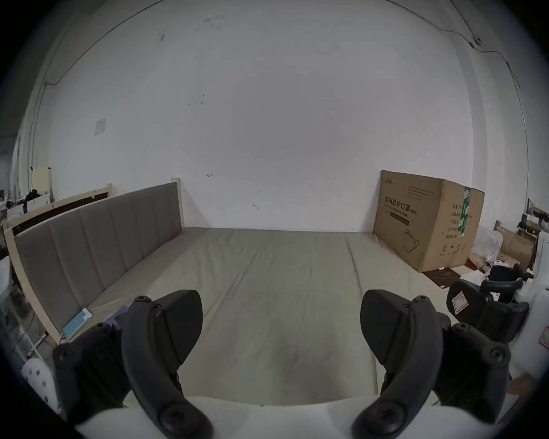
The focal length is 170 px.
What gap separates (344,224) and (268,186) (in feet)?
2.10

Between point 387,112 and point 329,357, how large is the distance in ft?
4.92

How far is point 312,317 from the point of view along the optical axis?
19.36 inches

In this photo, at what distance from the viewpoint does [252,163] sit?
1.13 metres

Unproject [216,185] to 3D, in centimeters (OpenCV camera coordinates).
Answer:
(-41.8, -24.3, 118.8)

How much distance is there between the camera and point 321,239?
1.11m

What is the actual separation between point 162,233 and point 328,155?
1.22 meters

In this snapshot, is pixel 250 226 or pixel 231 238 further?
pixel 250 226

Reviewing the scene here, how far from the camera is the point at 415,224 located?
0.75 metres

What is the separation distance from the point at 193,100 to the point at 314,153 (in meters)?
0.98

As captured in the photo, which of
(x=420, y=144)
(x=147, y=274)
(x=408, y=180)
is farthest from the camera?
(x=420, y=144)

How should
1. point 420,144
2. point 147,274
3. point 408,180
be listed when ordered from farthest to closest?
point 420,144, point 408,180, point 147,274

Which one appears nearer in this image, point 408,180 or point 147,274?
point 147,274

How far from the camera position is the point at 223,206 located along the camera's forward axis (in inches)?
48.53

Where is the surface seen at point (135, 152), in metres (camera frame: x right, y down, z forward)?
(-1.213, -0.573, 1.106)

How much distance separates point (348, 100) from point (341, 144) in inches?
13.53

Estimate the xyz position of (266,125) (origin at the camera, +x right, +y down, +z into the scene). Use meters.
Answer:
(-0.058, -0.634, 1.049)

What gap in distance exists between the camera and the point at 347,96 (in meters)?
0.94

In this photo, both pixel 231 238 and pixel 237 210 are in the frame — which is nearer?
pixel 231 238

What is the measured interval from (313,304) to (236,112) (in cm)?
121.0

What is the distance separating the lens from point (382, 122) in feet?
3.22

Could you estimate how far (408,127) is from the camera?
3.154 feet

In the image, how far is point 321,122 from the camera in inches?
40.37
